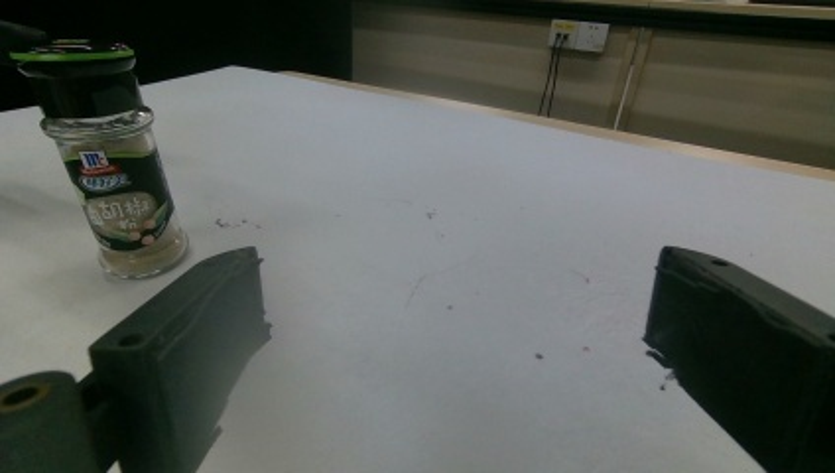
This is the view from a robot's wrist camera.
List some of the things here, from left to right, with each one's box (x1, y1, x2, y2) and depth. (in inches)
glass spice jar: [12, 39, 187, 278]; 7.1 in
white power outlet: [547, 20, 609, 53]; 52.2 in

